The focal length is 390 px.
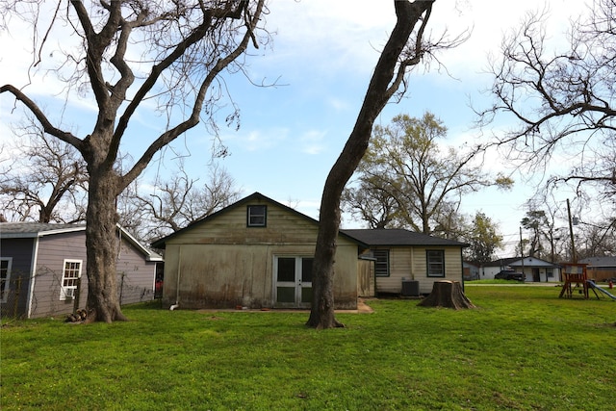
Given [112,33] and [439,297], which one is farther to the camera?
[439,297]

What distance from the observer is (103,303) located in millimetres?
10508

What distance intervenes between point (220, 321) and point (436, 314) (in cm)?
683

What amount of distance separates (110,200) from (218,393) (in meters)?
7.93

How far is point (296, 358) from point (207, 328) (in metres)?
3.72

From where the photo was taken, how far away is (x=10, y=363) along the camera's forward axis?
6.20m

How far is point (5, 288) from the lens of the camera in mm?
12305

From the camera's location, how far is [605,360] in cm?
685

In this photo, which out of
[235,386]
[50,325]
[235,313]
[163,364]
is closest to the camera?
[235,386]

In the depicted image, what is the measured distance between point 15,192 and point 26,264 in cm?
1762

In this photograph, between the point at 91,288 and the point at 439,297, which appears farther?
the point at 439,297

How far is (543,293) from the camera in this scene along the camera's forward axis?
24.6 meters

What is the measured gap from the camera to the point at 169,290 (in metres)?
14.7

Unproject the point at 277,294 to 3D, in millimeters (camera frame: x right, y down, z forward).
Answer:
(-1124, 3284, 14523)

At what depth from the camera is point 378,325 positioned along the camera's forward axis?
33.3 feet

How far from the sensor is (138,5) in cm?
929

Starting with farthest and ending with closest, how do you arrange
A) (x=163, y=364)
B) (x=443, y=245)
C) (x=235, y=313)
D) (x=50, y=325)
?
(x=443, y=245) > (x=235, y=313) > (x=50, y=325) > (x=163, y=364)

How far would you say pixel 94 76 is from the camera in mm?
10305

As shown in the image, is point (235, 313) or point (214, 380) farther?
point (235, 313)

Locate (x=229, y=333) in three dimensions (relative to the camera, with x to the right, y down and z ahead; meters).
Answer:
(-1.79, 2.92, 8.95)

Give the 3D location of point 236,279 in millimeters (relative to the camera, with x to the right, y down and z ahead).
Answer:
(-2680, 2770, 14641)

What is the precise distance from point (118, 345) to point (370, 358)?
4790mm

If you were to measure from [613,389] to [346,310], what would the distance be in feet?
29.9
